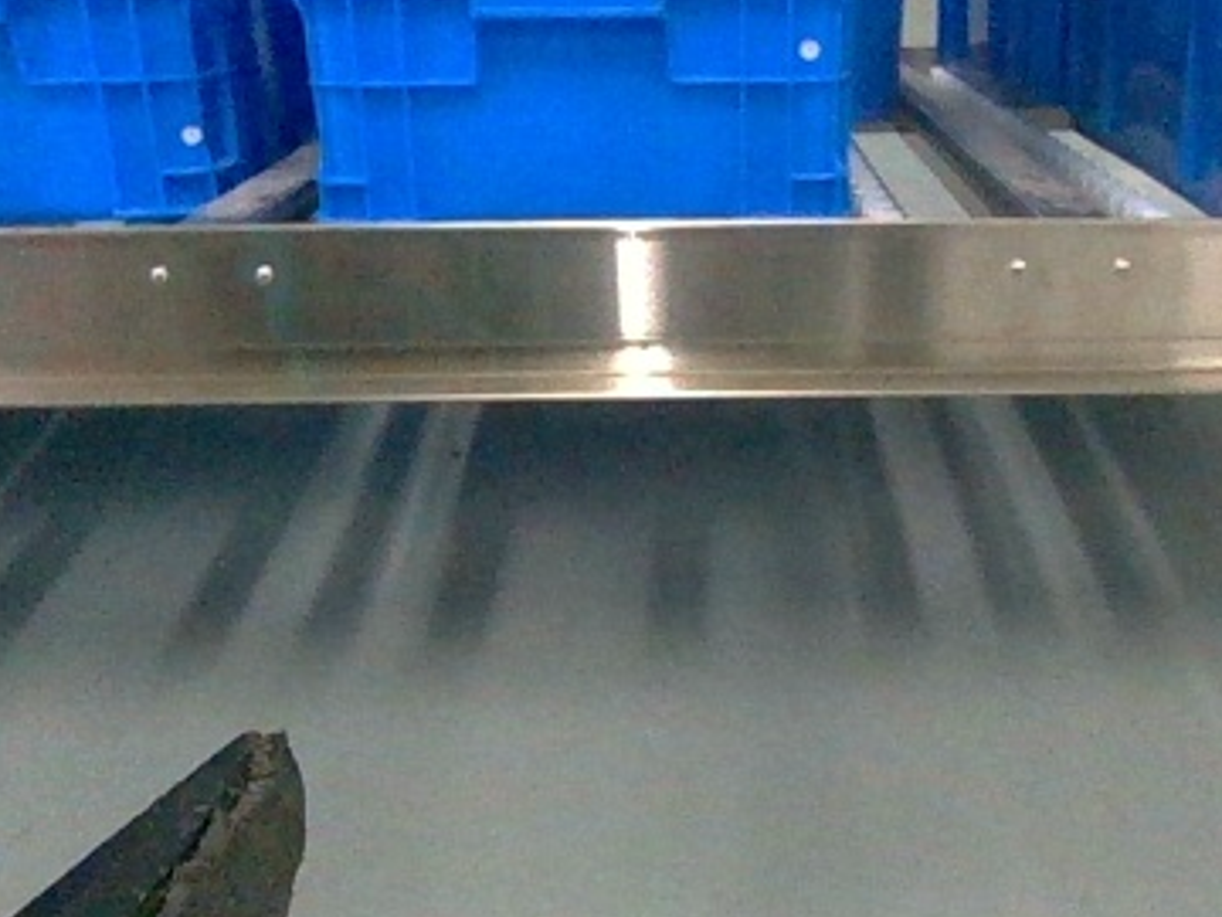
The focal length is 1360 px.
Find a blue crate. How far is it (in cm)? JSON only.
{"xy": [575, 66], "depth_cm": 75.5}
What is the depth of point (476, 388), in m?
0.77
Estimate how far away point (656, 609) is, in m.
1.06
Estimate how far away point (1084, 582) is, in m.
1.08
